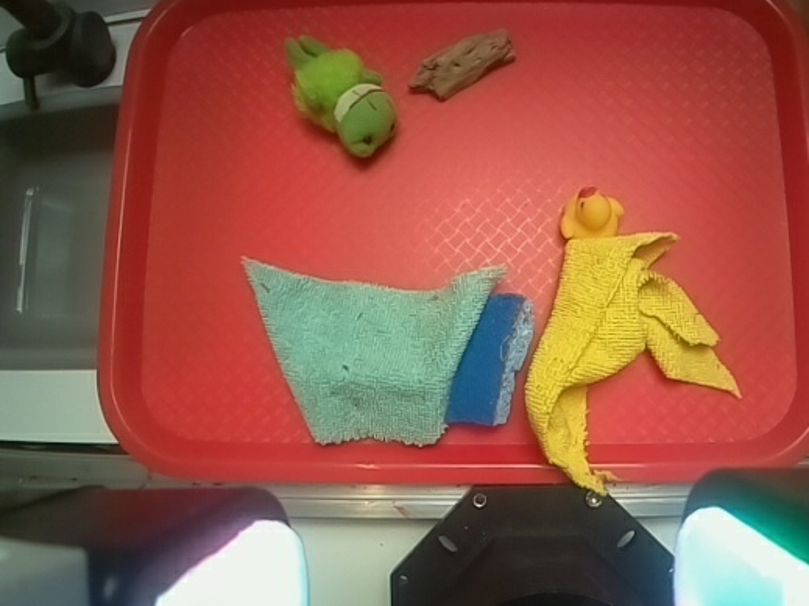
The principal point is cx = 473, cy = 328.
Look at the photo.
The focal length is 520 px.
how far is the wood chip from the camera along each axis (x right, y forward, z up)? give three numbers in metres. Answer: (-0.006, 0.305, 0.159)
Give the small rubber duck's coordinates in the camera frame, in metres, with axes x right, y forward, z up. Answer: (0.065, 0.281, 0.061)
From the gripper camera's point of view, where exactly is the green plush? Please answer with x, y, z in metres using the axes x right, y forward, z up. Answer: (-0.072, 0.284, 0.130)
Taking the camera as the origin, where is the blue sponge? Express it as x, y, z in metres along x right, y forward, z up. Answer: (0.011, 0.277, -0.016)
